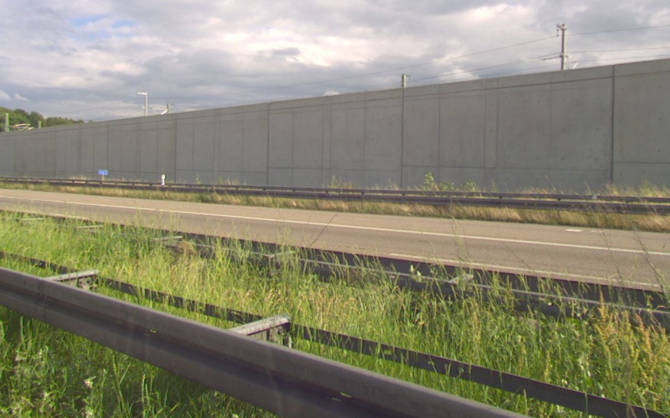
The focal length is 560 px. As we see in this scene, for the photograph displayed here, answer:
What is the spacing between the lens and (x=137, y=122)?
44.5m

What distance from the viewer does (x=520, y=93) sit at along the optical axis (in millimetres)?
24592

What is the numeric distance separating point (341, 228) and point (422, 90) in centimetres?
1412

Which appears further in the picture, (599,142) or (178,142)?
(178,142)

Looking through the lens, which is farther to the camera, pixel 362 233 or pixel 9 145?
pixel 9 145

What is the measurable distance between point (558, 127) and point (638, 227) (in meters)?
8.45

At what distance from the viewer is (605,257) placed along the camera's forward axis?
1061 cm

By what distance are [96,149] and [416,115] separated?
32567 mm

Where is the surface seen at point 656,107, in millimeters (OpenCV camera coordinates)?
(12268, -3803, 21307)

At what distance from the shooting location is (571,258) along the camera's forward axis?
413 inches

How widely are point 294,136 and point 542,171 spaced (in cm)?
1495

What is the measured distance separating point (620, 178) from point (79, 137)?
148 feet

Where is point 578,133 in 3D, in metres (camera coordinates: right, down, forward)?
(10.07, -3.06, 23.14)

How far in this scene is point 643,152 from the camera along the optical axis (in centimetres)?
2166

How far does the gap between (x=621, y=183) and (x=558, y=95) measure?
14.2ft

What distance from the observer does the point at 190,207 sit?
2612 centimetres

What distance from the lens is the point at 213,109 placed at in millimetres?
38363

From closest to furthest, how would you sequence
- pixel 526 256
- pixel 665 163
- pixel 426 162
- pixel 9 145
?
1. pixel 526 256
2. pixel 665 163
3. pixel 426 162
4. pixel 9 145

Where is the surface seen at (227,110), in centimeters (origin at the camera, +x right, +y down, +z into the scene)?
(-728, -649, 3750)

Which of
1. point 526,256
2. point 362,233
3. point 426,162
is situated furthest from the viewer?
point 426,162

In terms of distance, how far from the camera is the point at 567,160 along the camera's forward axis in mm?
23515

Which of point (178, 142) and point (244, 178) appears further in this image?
point (178, 142)

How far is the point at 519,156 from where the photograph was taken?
2478cm
